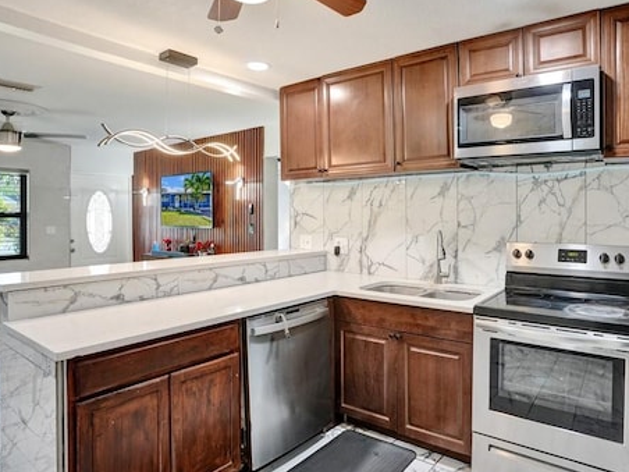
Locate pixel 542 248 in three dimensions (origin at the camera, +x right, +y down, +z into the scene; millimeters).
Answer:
(1346, 74, 2455)

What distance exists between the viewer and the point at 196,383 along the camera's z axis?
2.06 metres

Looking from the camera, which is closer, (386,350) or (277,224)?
(386,350)

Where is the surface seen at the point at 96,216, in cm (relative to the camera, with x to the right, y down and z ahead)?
(-402, -39, 866)

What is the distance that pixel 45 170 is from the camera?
21.8ft

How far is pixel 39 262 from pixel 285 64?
5410 millimetres

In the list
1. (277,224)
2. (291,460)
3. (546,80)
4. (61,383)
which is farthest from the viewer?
(277,224)

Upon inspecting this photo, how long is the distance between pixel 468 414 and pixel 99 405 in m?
1.69

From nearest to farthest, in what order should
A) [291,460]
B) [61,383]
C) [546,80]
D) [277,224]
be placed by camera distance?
[61,383], [546,80], [291,460], [277,224]

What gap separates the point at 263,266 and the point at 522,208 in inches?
69.3

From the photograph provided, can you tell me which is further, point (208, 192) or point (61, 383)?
point (208, 192)

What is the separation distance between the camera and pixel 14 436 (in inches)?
78.9

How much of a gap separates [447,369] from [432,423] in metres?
0.33

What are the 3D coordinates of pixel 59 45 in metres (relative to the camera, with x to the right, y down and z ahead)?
(-1.51, -1.14, 2.73)

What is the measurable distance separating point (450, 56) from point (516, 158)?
0.78 m

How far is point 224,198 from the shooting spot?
20.4 feet

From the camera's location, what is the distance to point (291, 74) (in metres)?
3.26

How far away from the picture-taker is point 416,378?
2.42 metres

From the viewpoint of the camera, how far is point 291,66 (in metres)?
3.07

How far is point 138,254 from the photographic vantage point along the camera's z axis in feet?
27.0

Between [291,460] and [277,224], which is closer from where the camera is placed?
[291,460]

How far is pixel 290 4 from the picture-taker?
2.16m

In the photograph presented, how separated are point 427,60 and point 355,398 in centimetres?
215
